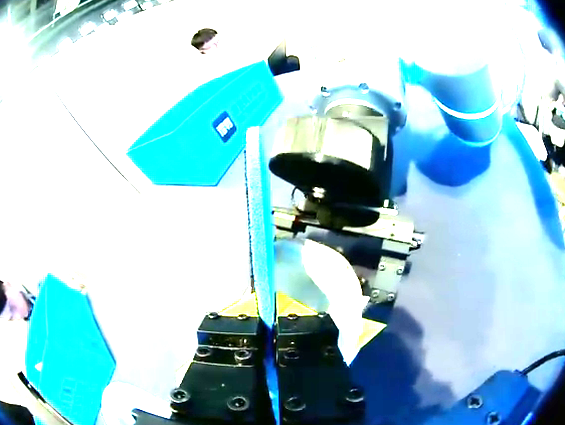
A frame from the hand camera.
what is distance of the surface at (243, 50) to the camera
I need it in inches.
74.1

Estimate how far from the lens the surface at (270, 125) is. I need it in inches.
19.1

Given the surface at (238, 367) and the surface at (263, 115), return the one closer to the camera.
surface at (238, 367)

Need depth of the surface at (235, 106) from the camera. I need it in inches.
16.5

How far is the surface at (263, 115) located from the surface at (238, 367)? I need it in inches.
21.4

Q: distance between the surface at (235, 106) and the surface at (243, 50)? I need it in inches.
86.5

